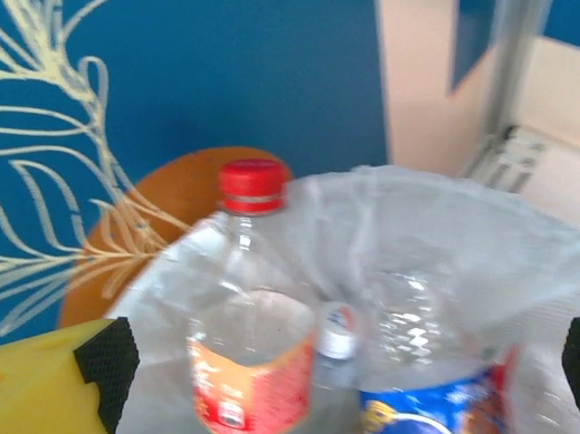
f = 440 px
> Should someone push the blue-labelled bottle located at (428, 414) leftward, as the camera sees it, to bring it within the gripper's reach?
yes
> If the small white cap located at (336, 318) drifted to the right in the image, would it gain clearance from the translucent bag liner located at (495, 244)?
no
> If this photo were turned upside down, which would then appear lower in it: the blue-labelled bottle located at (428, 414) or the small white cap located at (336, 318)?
the small white cap
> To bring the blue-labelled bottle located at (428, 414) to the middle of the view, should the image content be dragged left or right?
left
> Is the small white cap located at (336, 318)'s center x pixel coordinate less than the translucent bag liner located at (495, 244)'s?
yes
